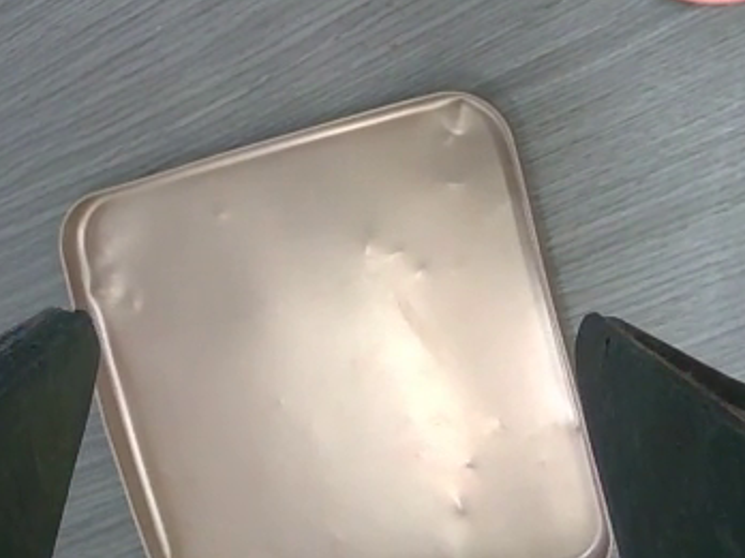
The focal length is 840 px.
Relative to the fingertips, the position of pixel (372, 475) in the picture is lower.
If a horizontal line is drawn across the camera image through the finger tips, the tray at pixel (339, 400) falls below it.
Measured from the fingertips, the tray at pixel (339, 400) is 7 inches away.
